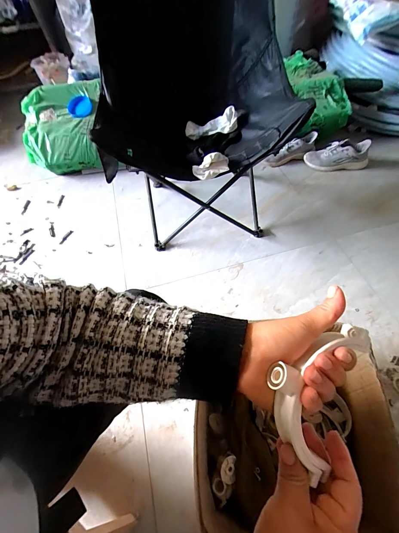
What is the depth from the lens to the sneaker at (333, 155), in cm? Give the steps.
Edge pixels: (303, 158), (368, 153)
Physical size across the view: about 31.0 cm
Size in pixels = sqrt((368 - 303)^2 + (158 - 153)^2) = 65 px
Focal length: about 250 px
Distance = focal length * physical size / size in pixels = 250 * 31.0 / 65 = 119.2 cm
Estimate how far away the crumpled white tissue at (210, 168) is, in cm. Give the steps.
Edge pixels: (194, 175), (227, 157)
Physical size across the view: about 10.5 cm
Size in pixels = sqrt((227 - 194)^2 + (175 - 157)^2) = 38 px
Distance = focal length * physical size / size in pixels = 250 * 10.5 / 38 = 69.1 cm
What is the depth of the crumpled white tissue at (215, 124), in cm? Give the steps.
Edge pixels: (185, 135), (238, 115)
Physical size across the view: about 18.6 cm
Size in pixels = sqrt((238 - 185)^2 + (135 - 115)^2) = 57 px
Distance = focal length * physical size / size in pixels = 250 * 18.6 / 57 = 81.6 cm
